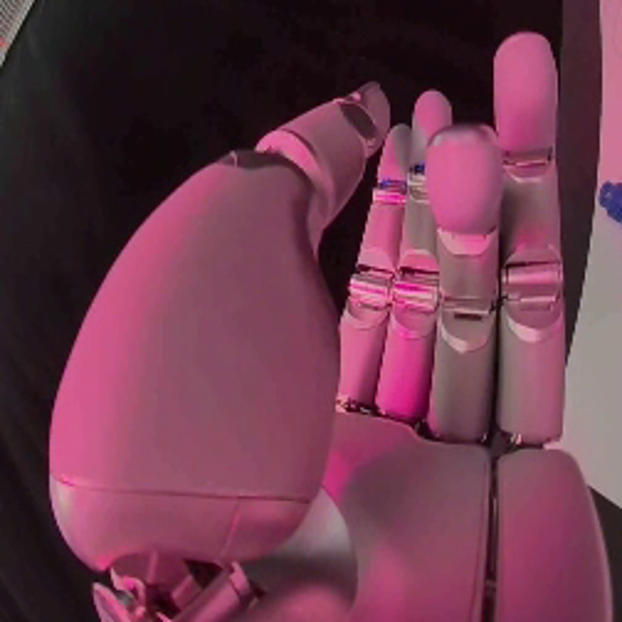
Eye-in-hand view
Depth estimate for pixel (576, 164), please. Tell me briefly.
About 247 mm.
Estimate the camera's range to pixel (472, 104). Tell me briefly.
It's roughly 551 mm from the lens.
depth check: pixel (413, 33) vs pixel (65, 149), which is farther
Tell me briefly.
I'd go with pixel (65, 149).
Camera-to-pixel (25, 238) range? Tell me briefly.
The camera is 759 mm from pixel (25, 238).
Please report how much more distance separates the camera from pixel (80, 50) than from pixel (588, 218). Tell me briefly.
Around 535 mm deeper.
